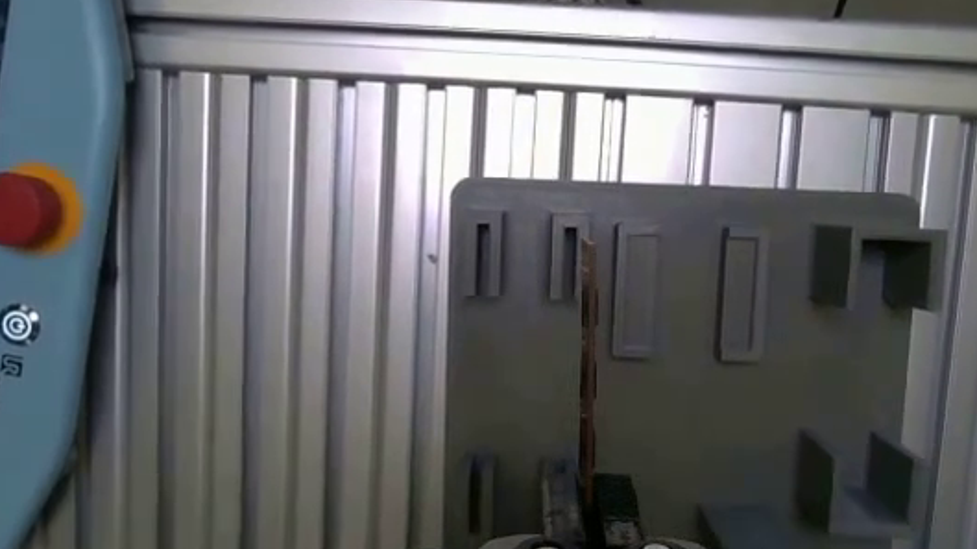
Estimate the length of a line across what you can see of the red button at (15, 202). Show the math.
Actual size: about 2.8 cm
Opposite edges: (15, 174), (15, 246)
Apparent size = 246 - 174 = 72 px
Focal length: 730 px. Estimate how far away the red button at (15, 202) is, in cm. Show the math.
Depth = focal length * actual size / apparent size = 730 * 2.8 / 72 = 28.4 cm
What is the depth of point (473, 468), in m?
0.32
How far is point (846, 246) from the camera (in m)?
0.29
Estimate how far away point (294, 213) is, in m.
0.33
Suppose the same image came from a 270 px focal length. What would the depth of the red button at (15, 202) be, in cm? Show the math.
Depth = focal length * actual size / apparent size = 270 * 2.8 / 72 = 10.5 cm
